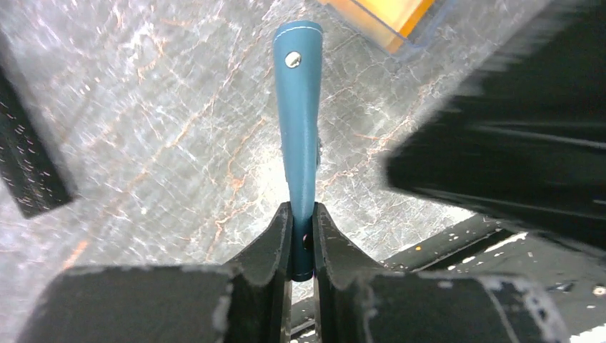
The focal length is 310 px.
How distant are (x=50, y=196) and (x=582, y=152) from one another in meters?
0.388

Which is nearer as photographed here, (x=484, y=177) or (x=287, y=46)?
(x=484, y=177)

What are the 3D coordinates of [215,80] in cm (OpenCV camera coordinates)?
(-8.5, -8.5, 28.4)

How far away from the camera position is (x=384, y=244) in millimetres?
294

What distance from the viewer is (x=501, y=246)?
0.282 m

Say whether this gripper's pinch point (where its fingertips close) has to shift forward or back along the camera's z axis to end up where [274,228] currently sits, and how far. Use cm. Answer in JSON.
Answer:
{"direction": "back", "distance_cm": 4.0}

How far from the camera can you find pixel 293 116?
12.3 centimetres

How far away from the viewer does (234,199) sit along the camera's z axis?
0.996ft

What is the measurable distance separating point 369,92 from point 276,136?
9.3cm

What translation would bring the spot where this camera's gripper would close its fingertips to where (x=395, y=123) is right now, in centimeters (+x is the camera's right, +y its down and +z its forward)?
(7.9, -6.2, 12.4)

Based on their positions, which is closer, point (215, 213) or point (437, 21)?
point (437, 21)

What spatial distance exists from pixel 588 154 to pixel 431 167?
3.4 centimetres

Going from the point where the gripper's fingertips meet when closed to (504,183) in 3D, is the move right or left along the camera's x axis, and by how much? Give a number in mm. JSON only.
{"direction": "right", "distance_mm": 52}

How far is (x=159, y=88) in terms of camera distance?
29.2 cm

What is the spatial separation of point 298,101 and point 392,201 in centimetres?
18.9

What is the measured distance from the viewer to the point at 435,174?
0.089 m

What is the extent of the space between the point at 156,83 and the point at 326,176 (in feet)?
0.598

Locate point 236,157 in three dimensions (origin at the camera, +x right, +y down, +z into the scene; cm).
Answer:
(-6.8, -1.5, 29.5)

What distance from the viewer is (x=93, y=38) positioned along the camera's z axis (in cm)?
29.0

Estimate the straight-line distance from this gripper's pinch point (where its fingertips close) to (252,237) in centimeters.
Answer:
17.4

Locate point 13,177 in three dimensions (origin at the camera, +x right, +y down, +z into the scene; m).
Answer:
(-0.279, 0.004, 0.291)

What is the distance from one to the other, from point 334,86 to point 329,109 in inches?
0.80

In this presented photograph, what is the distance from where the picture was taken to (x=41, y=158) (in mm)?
303

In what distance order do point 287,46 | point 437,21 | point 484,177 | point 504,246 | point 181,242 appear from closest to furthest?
point 484,177 → point 287,46 → point 437,21 → point 504,246 → point 181,242

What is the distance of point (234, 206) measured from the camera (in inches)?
12.00

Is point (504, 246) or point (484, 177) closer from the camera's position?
point (484, 177)

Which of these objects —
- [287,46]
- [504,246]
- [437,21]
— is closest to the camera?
[287,46]
